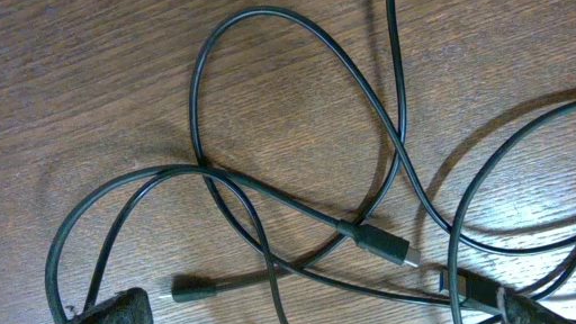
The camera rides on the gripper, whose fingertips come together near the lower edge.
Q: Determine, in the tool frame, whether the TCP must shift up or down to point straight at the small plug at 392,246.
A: Down.
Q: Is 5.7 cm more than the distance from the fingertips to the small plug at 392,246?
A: Nope.
